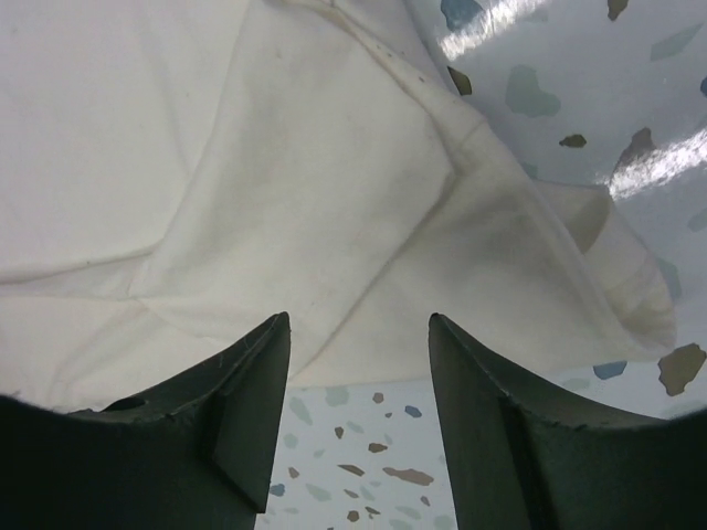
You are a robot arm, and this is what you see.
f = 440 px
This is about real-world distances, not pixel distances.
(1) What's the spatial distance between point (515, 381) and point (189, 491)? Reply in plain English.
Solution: The direct distance between point (515, 381) and point (189, 491) works out to 6 cm.
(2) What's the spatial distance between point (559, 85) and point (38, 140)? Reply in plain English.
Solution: The direct distance between point (559, 85) and point (38, 140) works out to 28 cm.
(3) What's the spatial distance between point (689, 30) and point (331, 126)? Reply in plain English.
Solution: The direct distance between point (689, 30) and point (331, 126) works out to 13 cm.
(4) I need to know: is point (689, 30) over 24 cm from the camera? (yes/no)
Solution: no
